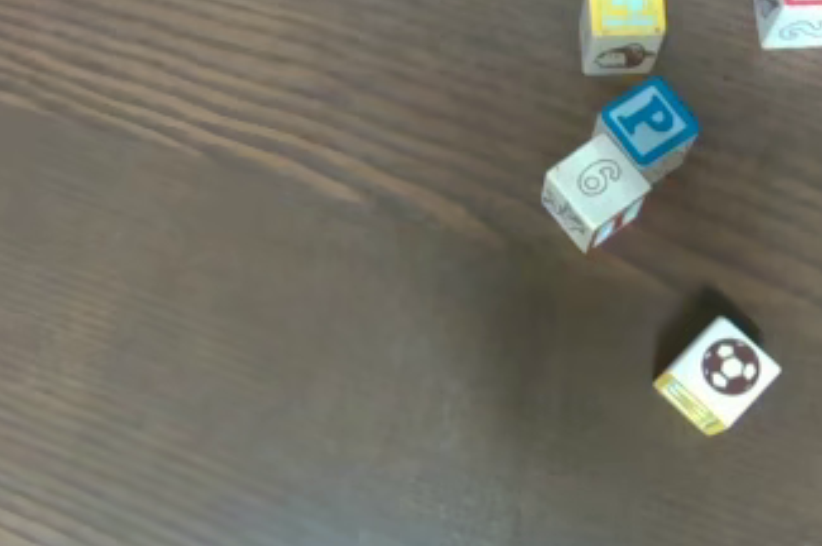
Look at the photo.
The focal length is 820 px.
Prompt: For someone facing the lens head-on, which arm, right or left, would have to reach across their body to touch the blue-lettered cube at pixel [646, 120]?
Response: right

Prompt: Does dragging the blue-lettered cube at pixel [646, 120] rightward take it away from the middle of the image?
Response: yes

